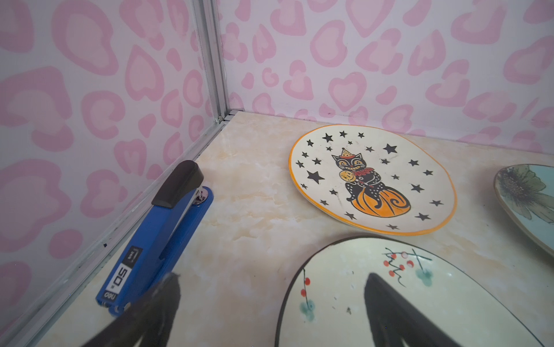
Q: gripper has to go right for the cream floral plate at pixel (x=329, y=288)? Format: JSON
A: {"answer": true}
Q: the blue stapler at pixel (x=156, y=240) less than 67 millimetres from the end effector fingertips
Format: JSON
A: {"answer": false}
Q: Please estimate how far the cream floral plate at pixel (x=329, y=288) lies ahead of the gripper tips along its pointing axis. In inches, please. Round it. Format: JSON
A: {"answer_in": 2}
